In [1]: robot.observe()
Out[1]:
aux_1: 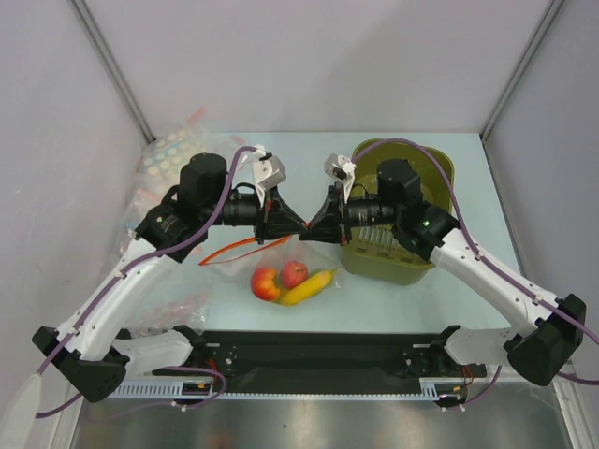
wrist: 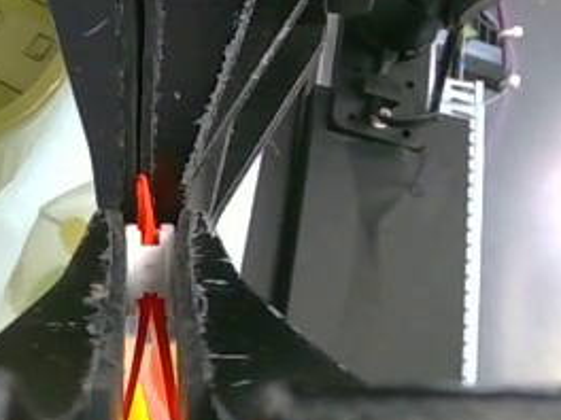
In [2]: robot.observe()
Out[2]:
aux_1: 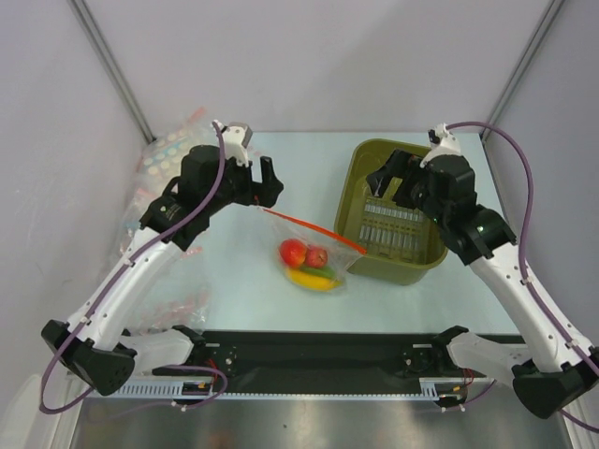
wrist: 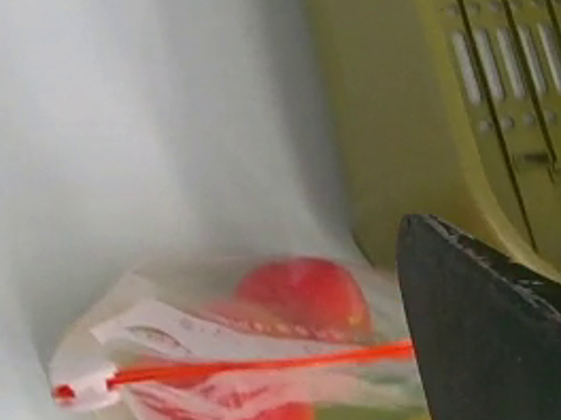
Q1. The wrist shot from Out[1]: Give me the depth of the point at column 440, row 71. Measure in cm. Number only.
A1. 60.7

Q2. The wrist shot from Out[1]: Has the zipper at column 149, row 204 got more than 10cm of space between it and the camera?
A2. yes

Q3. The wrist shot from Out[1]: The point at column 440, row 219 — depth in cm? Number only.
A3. 57.1

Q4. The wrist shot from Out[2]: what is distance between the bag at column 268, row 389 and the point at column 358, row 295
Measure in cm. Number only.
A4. 7.8

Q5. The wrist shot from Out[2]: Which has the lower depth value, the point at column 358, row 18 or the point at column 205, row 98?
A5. point at column 358, row 18

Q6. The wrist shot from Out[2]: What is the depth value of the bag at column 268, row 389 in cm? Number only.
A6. 34.8

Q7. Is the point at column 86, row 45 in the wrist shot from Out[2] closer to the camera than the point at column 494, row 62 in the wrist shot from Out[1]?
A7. yes

